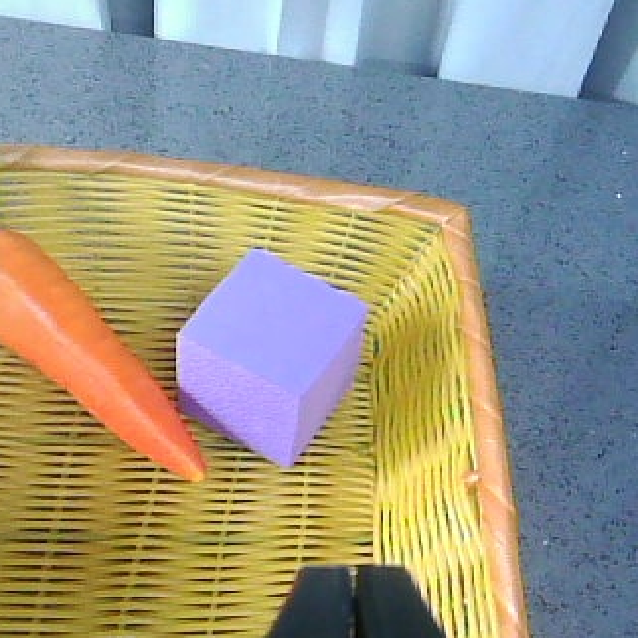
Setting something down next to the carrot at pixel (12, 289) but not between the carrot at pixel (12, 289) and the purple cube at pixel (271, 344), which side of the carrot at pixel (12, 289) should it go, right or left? left
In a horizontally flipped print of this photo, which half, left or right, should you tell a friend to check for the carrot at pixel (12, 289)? right
